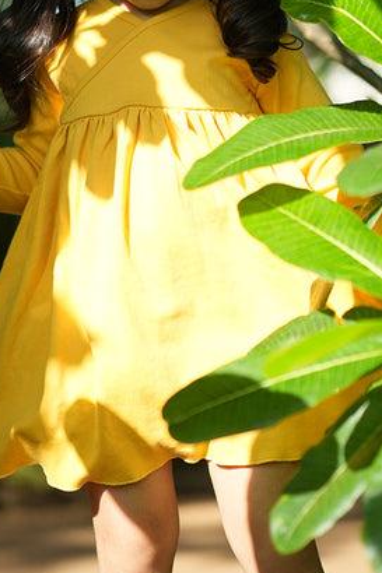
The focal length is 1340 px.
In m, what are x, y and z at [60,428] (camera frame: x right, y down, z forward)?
(-0.17, 0.19, 1.78)

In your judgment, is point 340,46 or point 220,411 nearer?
point 220,411

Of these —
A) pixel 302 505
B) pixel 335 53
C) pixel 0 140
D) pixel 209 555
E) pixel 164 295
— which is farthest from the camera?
pixel 0 140

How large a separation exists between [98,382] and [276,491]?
0.89ft

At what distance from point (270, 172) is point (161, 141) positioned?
16 cm

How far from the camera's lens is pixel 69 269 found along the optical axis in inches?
71.5

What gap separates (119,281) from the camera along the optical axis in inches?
70.0

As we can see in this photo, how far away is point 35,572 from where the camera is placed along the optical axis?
373 cm

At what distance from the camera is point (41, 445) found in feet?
5.88

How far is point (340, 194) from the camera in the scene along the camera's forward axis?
67.9 inches

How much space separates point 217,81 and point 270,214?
56cm

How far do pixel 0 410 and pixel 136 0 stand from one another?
603 mm

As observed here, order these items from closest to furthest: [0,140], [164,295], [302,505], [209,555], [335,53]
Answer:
[302,505]
[164,295]
[335,53]
[209,555]
[0,140]

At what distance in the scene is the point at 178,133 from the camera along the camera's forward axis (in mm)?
1818

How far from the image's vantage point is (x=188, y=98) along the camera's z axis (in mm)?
1837

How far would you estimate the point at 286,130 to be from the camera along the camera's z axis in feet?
4.38

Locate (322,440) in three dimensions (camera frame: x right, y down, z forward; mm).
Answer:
(122, 143, 1246)

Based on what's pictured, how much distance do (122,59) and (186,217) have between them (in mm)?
259

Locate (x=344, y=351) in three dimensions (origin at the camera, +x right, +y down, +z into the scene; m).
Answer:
(0.14, 0.06, 1.19)

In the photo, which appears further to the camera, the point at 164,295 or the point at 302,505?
the point at 164,295

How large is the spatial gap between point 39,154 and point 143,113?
9.2 inches

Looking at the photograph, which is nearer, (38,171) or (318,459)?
(318,459)

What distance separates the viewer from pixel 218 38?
188 centimetres
